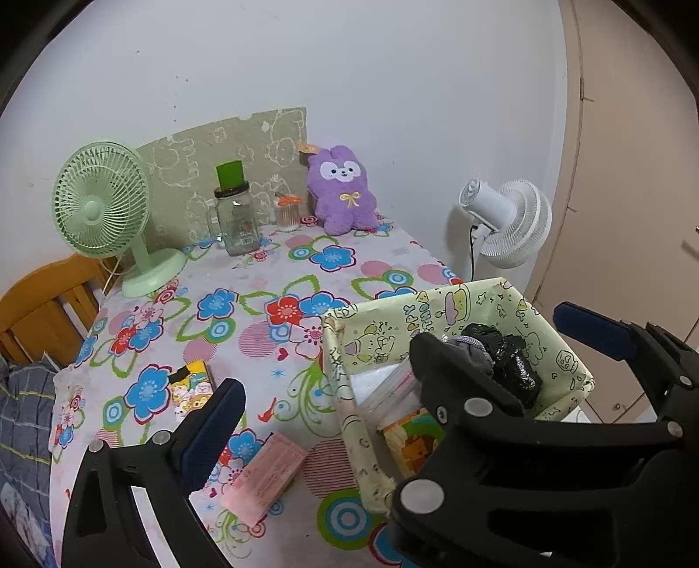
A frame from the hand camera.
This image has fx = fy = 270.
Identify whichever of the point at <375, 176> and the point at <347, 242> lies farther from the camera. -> Seen from the camera, of the point at <375, 176> and the point at <347, 242> the further one is the point at <375, 176>.
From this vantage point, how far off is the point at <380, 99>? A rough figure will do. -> The distance between the lens and the point at <380, 99> is 523mm.
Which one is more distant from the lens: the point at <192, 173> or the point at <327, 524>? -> Ranking the point at <192, 173> and the point at <327, 524> by depth, the farther comes out as the point at <192, 173>.
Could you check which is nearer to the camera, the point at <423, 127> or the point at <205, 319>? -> Of the point at <423, 127> and the point at <205, 319>, the camera is closer to the point at <205, 319>.
